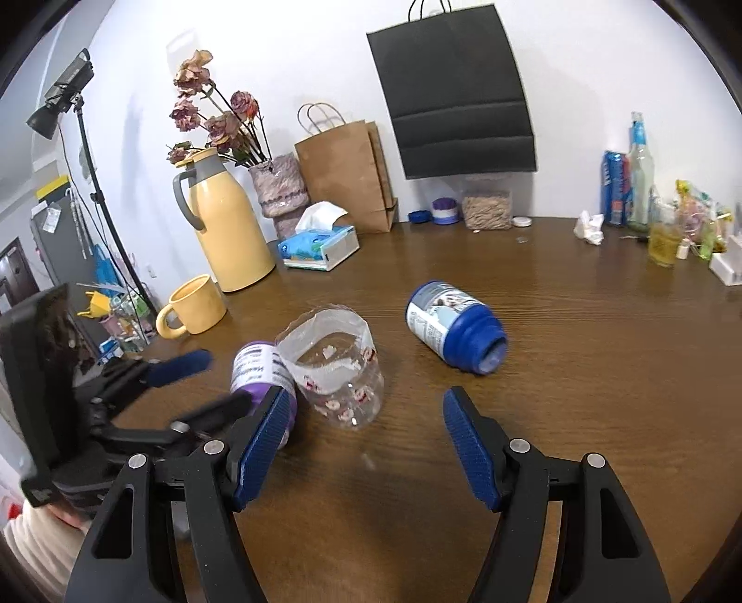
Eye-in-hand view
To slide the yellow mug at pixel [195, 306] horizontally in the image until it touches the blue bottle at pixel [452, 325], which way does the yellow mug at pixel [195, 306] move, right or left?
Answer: right
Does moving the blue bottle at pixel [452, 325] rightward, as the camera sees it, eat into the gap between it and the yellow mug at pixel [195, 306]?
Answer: no
